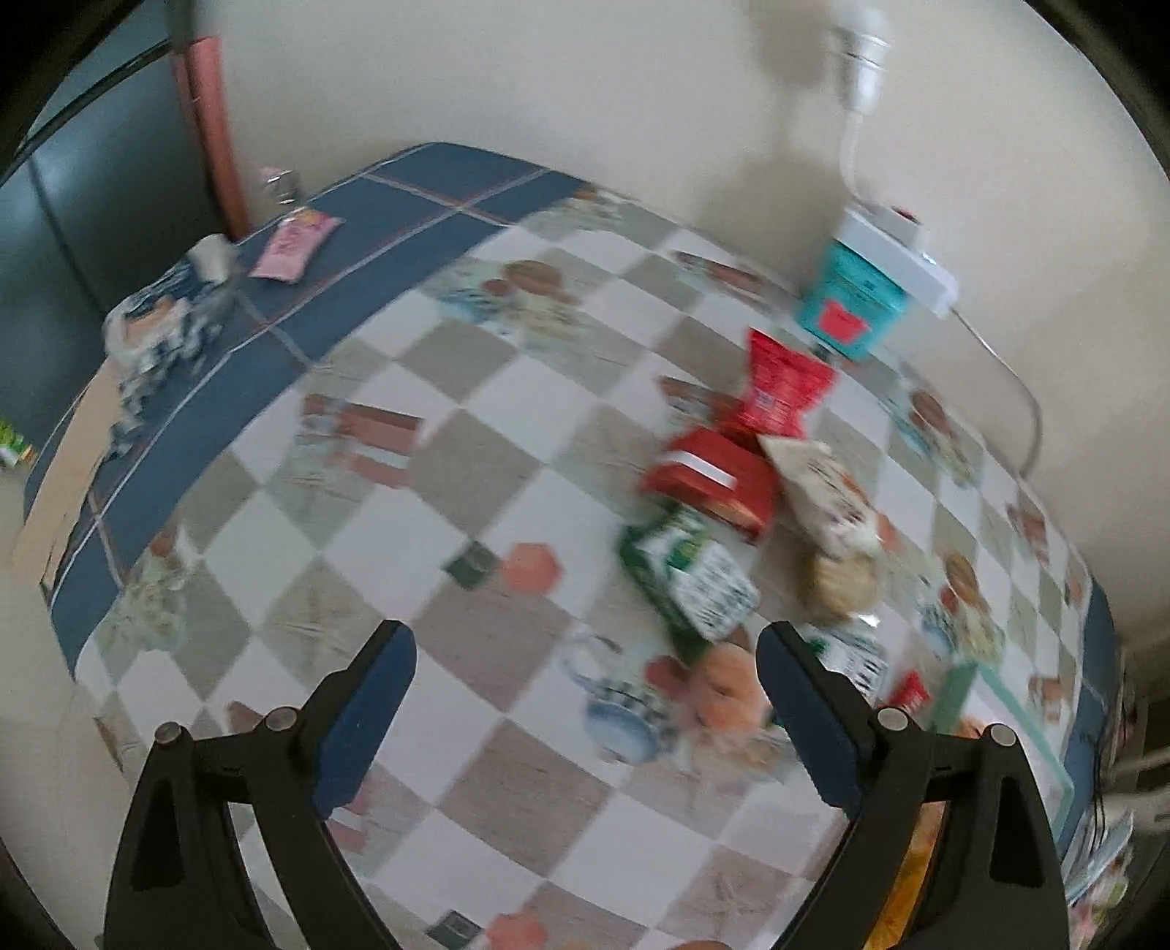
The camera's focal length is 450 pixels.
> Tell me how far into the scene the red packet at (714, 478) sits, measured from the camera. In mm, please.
Roughly 239 mm
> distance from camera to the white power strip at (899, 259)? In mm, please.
Roughly 255 mm
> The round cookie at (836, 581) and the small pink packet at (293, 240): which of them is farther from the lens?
The small pink packet
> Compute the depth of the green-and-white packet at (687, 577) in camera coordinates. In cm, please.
Roughly 21.5 cm
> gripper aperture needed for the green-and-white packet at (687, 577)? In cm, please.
Roughly 5.0 cm
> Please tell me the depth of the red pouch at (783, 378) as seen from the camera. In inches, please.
Roughly 9.8 in
